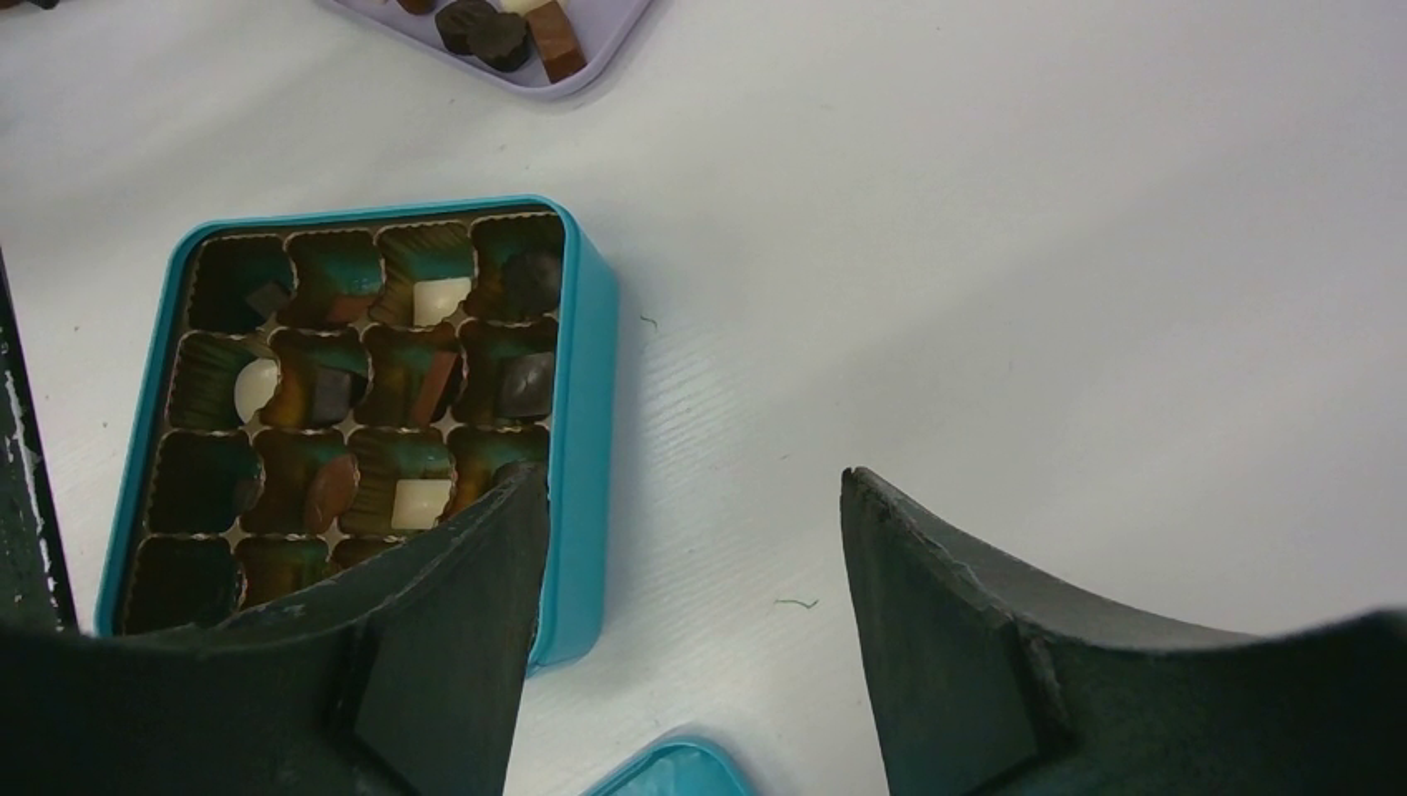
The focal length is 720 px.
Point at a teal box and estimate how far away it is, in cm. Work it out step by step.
Location: (291, 291)
Edges: (139, 400), (610, 439)
Span in pixels = sqrt((610 - 139)^2 + (439 - 400)^2) = 473 px
Physical span: about 19.5 cm
Depth = focal length * physical span / span in pixels = 720 * 19.5 / 473 = 29.7 cm
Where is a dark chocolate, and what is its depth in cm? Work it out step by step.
Location: (525, 385)
Edges: (522, 418), (528, 355)
Span in pixels = sqrt((528 - 522)^2 + (418 - 355)^2) = 63 px
Physical span: about 2.6 cm
Depth = focal length * physical span / span in pixels = 720 * 2.6 / 63 = 29.7 cm
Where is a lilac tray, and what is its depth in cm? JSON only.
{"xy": [603, 40], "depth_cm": 36.0}
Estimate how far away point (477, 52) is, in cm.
34.9
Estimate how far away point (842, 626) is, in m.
0.28
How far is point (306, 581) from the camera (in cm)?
28.5
